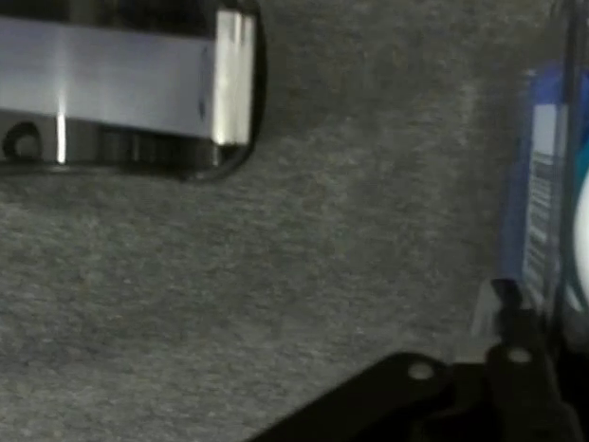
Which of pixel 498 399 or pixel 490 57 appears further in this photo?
pixel 490 57

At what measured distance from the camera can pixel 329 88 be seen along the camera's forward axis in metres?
0.209

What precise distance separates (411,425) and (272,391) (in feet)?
0.400

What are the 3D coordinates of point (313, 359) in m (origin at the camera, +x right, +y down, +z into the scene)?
(0.006, 0.044, 0.223)

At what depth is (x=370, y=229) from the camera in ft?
0.704

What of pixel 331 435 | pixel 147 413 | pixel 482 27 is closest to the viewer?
pixel 331 435

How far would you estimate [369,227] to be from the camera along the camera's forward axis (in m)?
0.215

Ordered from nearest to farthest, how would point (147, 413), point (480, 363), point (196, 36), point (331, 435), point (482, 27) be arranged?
point (331, 435) < point (480, 363) < point (196, 36) < point (482, 27) < point (147, 413)

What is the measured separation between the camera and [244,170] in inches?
8.52

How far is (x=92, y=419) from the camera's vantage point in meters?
0.233

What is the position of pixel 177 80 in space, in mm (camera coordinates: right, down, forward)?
(-23, -29, 151)

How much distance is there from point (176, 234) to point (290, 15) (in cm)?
7.4

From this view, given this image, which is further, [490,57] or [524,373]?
[490,57]

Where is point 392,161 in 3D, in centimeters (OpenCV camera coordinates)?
(3.0, -1.8, 21.1)

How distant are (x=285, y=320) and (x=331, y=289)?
17mm

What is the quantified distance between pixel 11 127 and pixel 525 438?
0.130m

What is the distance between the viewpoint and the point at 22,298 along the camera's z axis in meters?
0.229

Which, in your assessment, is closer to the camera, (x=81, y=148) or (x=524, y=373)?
(x=524, y=373)

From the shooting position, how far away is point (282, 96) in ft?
0.694

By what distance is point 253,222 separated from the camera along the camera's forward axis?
0.717 feet

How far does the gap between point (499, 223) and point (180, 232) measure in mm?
98

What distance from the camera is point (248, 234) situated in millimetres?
219

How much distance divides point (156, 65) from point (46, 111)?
0.028m
